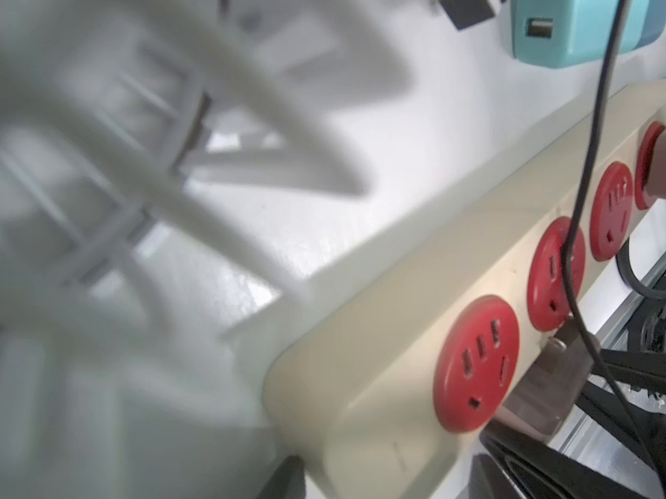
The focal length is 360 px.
If the power strip at <413, 363> shifted slightly left in the frame, would the horizontal distance between the power strip at <413, 363> and the teal charger at <564, 0> shrink?
A. yes B. no
B
If the teal charger at <564, 0> and the power strip at <413, 363> swapped places, on which side of the teal charger at <564, 0> would the power strip at <413, 363> then be in the image, left or right?
A. left B. right
B
Counting pixel rows from the top of the image, which of the teal charger at <564, 0> or the power strip at <413, 363> has the higher row index?
A. the power strip B. the teal charger
A
